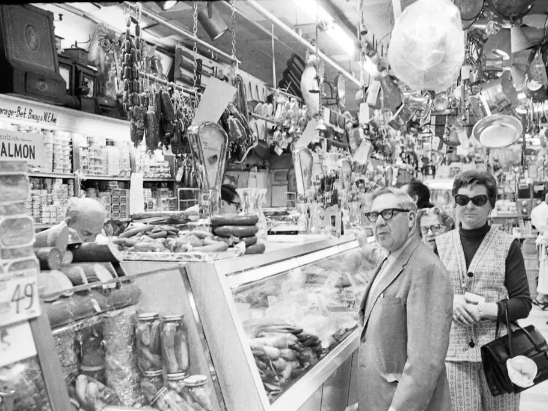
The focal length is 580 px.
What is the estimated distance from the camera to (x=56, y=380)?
1.14 m

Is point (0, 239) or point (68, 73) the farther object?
point (68, 73)

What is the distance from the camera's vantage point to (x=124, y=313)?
6.03 feet

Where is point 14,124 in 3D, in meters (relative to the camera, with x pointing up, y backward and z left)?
(0.81, -5.77, 2.60)

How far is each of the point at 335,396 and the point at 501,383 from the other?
76cm

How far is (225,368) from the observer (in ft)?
6.14

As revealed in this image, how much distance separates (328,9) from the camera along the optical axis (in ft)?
23.6

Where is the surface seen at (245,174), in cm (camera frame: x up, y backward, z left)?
(61, -1134, 55)

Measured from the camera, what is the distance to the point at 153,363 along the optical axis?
184cm

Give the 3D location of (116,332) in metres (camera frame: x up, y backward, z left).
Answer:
(-0.40, -1.80, 0.49)

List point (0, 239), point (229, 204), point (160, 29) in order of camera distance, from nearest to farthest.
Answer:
1. point (0, 239)
2. point (229, 204)
3. point (160, 29)

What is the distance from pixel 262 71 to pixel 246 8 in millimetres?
3835

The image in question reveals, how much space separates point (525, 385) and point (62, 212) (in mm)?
5058

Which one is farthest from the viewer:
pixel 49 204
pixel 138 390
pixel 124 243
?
pixel 49 204

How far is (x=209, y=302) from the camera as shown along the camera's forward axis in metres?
1.91

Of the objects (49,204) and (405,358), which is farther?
(49,204)

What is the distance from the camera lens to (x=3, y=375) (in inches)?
44.3

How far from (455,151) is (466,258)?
29.8ft

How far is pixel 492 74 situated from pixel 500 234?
2542 mm

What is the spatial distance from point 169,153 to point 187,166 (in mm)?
2909

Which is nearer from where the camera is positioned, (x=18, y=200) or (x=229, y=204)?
(x=18, y=200)

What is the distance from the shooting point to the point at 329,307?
334 centimetres

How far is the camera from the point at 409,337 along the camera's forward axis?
2302 millimetres
